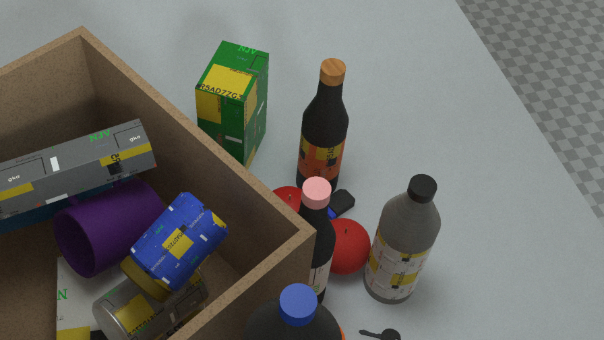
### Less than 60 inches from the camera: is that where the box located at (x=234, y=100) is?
Yes

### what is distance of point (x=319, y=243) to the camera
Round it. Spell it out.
Thirty inches

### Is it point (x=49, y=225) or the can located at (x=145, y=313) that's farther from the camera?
Point (x=49, y=225)

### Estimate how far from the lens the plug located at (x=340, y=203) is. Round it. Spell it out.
Thirty-eight inches

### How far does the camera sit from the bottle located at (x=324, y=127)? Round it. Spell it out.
Thirty-four inches

